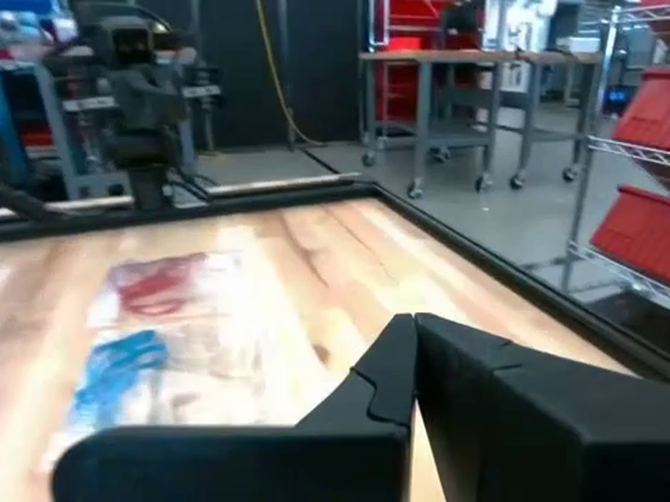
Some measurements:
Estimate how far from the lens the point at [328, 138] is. Somewhere near 192.3 inches.
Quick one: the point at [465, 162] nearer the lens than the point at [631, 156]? no
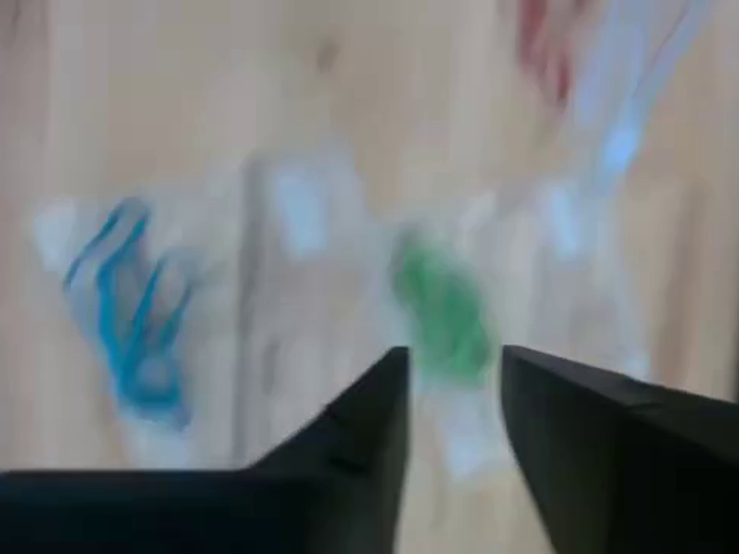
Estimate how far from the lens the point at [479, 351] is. Somewhere near 12.0 inches.
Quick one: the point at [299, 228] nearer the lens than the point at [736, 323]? yes
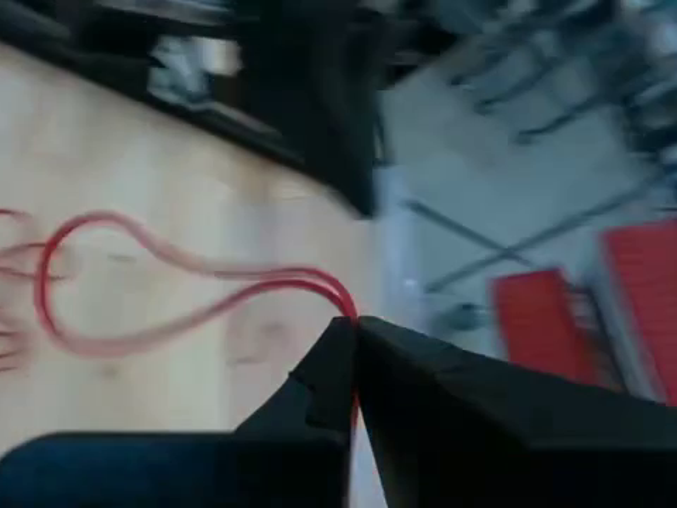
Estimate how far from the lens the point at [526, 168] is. Somewhere near 136.4 inches.
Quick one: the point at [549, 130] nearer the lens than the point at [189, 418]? no
